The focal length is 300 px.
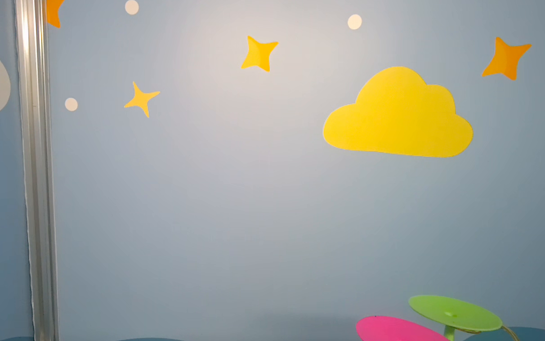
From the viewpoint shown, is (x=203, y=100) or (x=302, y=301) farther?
(x=302, y=301)

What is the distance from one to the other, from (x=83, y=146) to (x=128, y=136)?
79 mm

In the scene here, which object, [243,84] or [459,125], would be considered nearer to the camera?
[243,84]

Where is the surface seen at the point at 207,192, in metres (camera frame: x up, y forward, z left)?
(-0.038, 0.516, 0.114)

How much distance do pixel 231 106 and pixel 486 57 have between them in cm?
40.9

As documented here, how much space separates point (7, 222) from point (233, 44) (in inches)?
17.27

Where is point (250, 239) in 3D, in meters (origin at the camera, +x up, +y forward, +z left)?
(-0.117, 0.540, 0.042)

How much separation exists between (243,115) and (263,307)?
1.083ft

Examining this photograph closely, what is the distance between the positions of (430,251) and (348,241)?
153 mm

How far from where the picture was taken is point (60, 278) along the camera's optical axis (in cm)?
47.4

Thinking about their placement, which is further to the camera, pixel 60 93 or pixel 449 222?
pixel 449 222

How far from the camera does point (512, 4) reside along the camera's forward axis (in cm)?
58.4

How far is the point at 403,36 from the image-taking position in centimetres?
55.7

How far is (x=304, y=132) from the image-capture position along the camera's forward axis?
1.775ft

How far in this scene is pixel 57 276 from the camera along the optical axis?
472mm

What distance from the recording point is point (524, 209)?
63.6cm

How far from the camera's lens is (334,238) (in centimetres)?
57.2

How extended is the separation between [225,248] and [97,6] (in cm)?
42.3

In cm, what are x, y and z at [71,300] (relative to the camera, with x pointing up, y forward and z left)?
(-22.4, 48.1, 37.3)

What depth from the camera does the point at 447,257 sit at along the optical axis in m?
0.62

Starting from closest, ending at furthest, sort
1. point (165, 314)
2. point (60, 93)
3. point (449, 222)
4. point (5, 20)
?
point (5, 20) < point (60, 93) < point (165, 314) < point (449, 222)

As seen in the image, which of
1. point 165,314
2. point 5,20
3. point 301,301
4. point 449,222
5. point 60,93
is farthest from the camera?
point 449,222

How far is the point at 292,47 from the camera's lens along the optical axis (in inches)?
20.61
